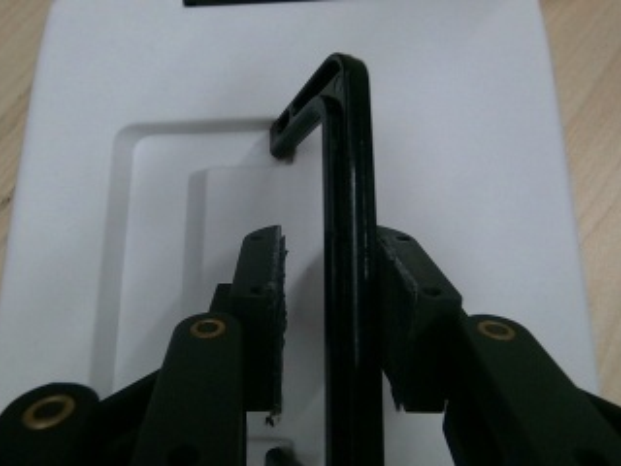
Q: Along the optical axis, what's the offset from the surface at (92, 127) to the surface at (608, 107)?
1. 24 mm
2. 35 mm
A: 1.
Q: Range to the surface at (317, 138)?
1. 135 mm
2. 63 mm
A: 1.
Q: what is distance of the surface at (68, 206) to the camera
1. 72 mm
2. 39 mm
3. 132 mm
4. 244 mm
A: 3.
Q: the depth at the surface at (220, 173)?
1. 93 mm
2. 134 mm
A: 2.
